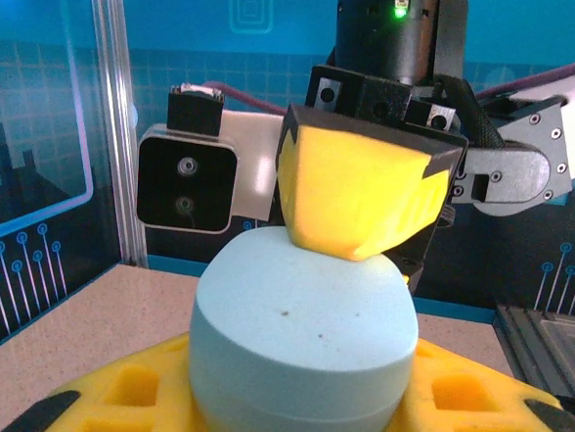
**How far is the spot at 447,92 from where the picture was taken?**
21.3 centimeters.

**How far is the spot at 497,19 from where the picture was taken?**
54.5 centimeters.

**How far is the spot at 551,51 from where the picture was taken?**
53.9 centimeters.

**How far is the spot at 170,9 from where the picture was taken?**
65.0 centimeters.

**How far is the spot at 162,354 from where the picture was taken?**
7.4 centimeters.

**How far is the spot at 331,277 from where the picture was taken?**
7.1 centimeters.

